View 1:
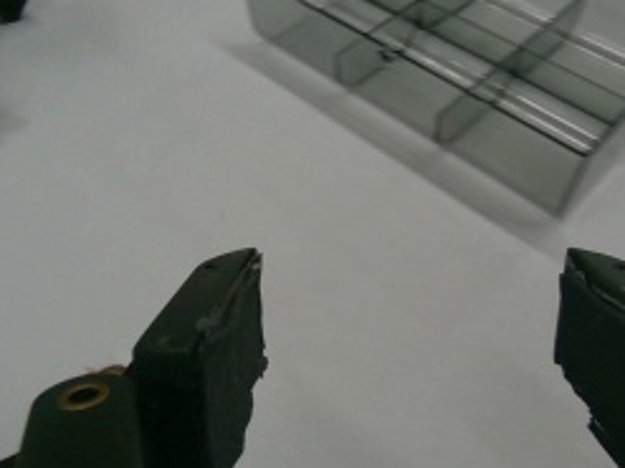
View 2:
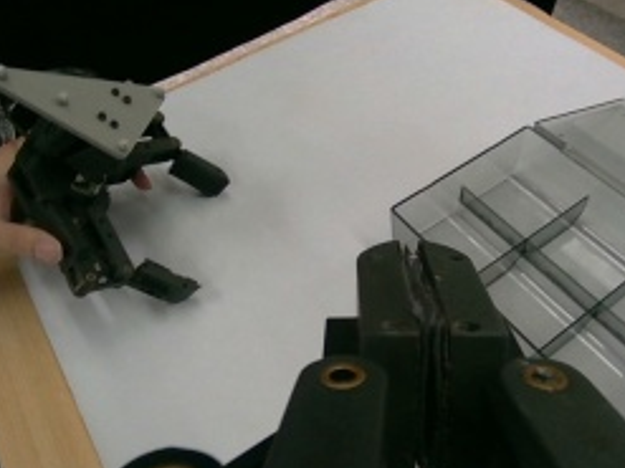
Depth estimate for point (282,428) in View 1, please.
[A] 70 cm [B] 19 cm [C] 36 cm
B
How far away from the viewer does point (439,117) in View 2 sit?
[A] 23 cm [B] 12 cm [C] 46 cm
C
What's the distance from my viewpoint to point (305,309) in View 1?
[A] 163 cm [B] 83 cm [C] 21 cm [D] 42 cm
C
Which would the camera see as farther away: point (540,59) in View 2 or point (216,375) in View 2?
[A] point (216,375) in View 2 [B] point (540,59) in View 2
B
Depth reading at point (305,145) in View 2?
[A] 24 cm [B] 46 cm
B
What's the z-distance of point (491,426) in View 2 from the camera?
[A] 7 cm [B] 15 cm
A
